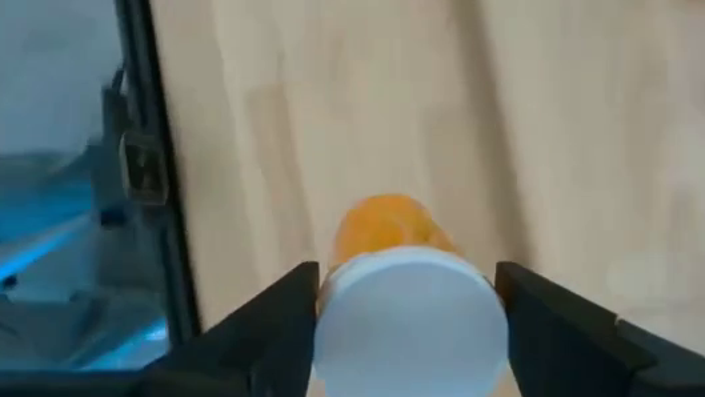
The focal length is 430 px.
Which lies at the greater depth: point column 329, row 223 or the white cap seen at column 408, row 328? point column 329, row 223
What distance is there between point column 13, row 119 and the white cap seen at column 408, row 328 in cm? Leave out the unit. 149.8
the depth at point column 689, row 361 in cm? Leave out the unit. 5.8
Work out which of point column 468, row 45 and point column 683, row 207 is closer to the camera. point column 683, row 207
For point column 439, row 259 and point column 13, row 119, whose distance to the camera is larger? point column 13, row 119
